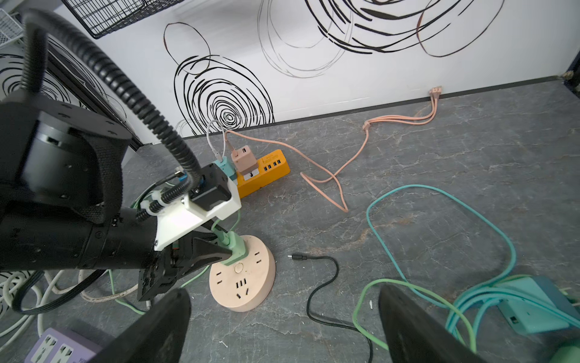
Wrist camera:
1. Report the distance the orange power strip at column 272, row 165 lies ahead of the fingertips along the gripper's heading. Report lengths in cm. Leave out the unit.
32.8
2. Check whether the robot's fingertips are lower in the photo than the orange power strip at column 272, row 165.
yes
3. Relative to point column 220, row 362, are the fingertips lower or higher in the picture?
higher
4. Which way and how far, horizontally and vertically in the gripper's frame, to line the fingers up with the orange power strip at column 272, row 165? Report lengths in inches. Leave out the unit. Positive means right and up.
(-0.7, -3.1)
